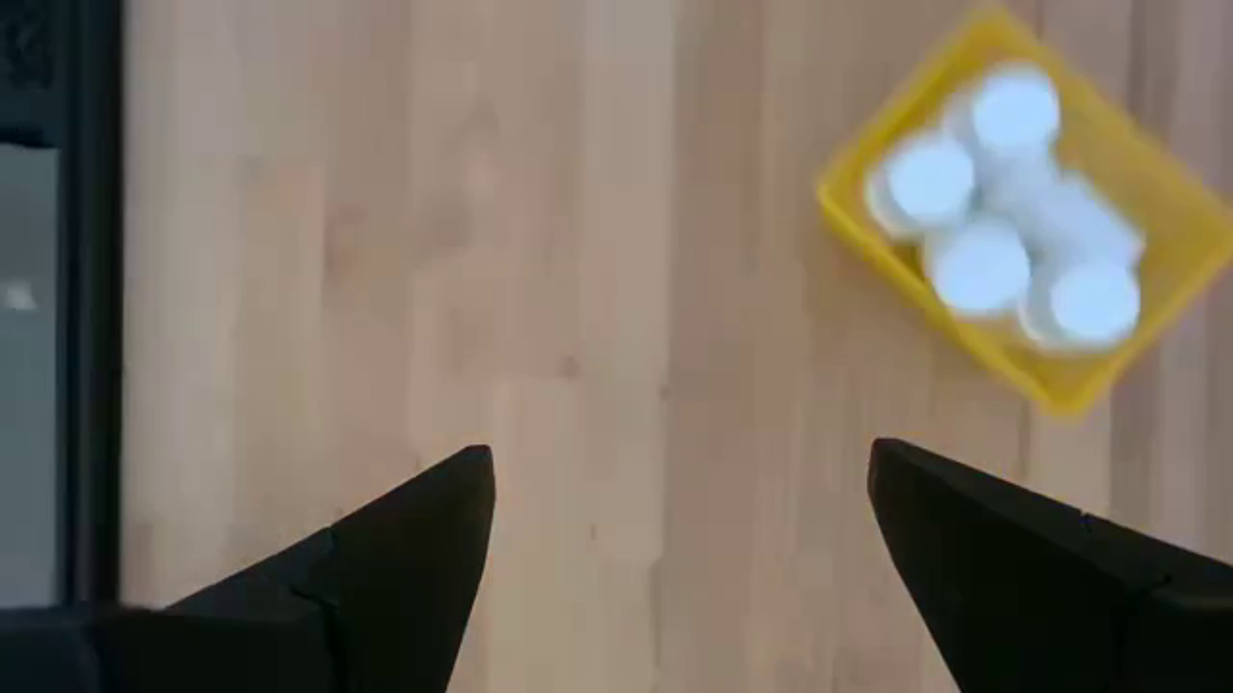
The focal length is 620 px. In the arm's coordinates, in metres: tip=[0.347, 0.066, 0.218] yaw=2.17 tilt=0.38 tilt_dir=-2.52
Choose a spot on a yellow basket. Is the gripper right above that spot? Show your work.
Yellow basket: pixel (1183, 218)
Spot straight below the gripper: (645, 401)
Error right in the image ~ 0.247 m
Error up in the image ~ 0.085 m
Image right, in the arm's axes = (cos(yaw), sin(yaw)) = (cos(2.17), sin(2.17)) = (-0.564, 0.826)
Image up, in the arm's axes = (-sin(yaw), cos(yaw)) = (-0.826, -0.564)
Move = error right * image right + error up * image up = 0.247 * (-0.564, 0.826) + 0.085 * (-0.826, -0.564) = (-0.210, 0.156) m
New position = tip + move = (0.347, 0.066) + (-0.210, 0.156) = (0.137, 0.222) m
Length of the move = sqrt((-0.210)**2 + 0.156**2) = 0.262 m
Lined up (within 0.02 m)? 0.262 >= 0.02, so no
